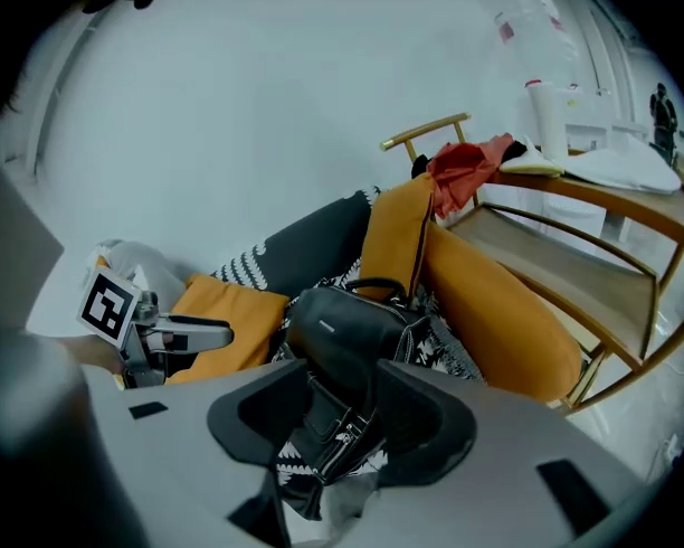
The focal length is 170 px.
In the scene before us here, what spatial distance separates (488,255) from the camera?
1.260 feet

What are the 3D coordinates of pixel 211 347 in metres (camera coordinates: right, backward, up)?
(-0.160, -0.167, -0.090)

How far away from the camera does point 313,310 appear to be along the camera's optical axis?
295 millimetres

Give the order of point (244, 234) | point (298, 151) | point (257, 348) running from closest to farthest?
point (257, 348) < point (298, 151) < point (244, 234)

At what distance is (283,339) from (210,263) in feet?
1.664

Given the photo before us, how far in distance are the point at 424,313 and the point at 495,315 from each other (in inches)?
7.32

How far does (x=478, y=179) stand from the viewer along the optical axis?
0.229 m

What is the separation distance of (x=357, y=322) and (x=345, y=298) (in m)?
0.058

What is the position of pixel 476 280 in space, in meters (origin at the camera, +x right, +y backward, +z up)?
(0.216, -0.230, -0.009)

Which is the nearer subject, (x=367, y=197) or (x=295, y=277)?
(x=367, y=197)

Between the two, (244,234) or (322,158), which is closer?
(322,158)

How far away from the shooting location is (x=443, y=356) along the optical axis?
0.288 m

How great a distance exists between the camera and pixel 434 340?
0.319 meters

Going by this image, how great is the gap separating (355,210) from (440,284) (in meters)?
0.371

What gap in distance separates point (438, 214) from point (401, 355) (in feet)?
1.022

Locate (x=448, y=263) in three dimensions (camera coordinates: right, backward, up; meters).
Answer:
(0.202, -0.291, 0.021)

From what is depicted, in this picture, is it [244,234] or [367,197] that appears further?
[244,234]

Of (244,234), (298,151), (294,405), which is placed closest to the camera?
(294,405)

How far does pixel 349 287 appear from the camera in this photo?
0.365m

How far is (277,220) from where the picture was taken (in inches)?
24.00

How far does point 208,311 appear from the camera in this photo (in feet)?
1.469

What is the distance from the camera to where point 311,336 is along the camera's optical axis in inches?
10.80

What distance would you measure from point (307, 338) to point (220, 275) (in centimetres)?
62.4
